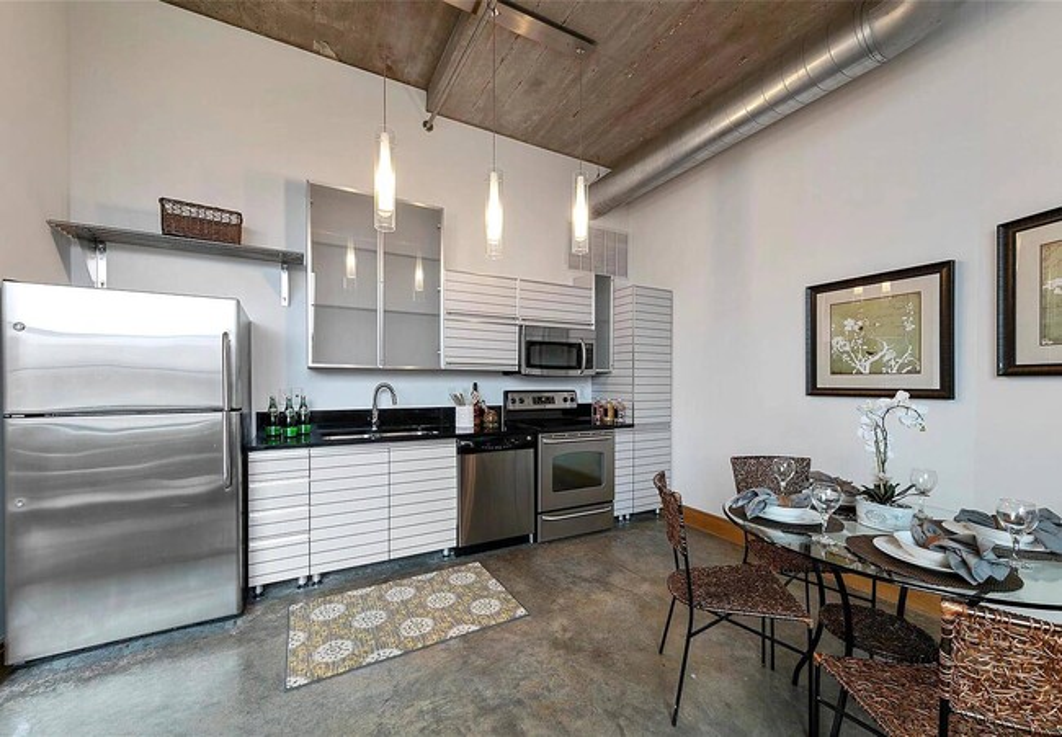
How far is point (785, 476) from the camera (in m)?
2.121
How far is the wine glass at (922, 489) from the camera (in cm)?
170.3
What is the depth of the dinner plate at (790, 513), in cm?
167.7
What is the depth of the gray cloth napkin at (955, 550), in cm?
124.9
